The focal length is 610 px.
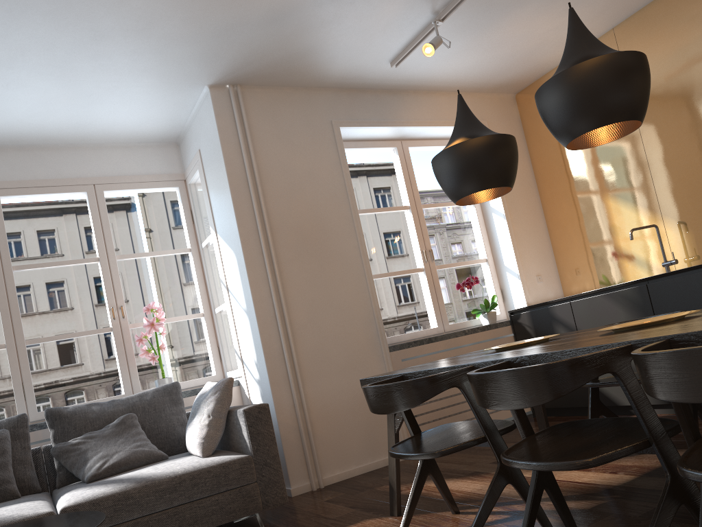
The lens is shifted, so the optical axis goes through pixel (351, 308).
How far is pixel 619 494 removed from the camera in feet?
8.31

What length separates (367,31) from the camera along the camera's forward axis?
3857 mm

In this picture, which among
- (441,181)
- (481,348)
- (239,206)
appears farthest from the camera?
(481,348)

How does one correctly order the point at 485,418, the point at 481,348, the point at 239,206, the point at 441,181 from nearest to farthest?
the point at 485,418 → the point at 441,181 → the point at 239,206 → the point at 481,348

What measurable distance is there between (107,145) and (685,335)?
4353 mm

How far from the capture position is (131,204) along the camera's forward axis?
183 ft

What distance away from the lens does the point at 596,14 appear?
430 centimetres

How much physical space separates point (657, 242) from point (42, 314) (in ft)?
187

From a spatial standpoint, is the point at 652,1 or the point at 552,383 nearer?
the point at 552,383

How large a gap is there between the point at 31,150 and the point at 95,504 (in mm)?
2828

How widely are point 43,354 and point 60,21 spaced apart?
56088 millimetres

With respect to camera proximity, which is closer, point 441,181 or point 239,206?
point 441,181

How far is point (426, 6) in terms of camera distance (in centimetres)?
372

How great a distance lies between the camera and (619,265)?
190 inches

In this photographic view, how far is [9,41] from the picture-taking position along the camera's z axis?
3182 millimetres

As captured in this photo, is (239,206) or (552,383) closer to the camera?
(552,383)

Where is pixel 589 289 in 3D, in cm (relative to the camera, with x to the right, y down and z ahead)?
(201, -16, 510)

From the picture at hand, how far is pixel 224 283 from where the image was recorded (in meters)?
4.43

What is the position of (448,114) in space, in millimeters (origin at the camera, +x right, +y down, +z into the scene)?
(812, -1624, 5076)

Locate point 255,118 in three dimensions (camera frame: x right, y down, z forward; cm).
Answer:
(-67, -133, 423)

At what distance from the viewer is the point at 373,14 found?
12.0 feet

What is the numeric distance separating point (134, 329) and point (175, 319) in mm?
53244

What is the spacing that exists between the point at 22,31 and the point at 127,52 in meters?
0.56
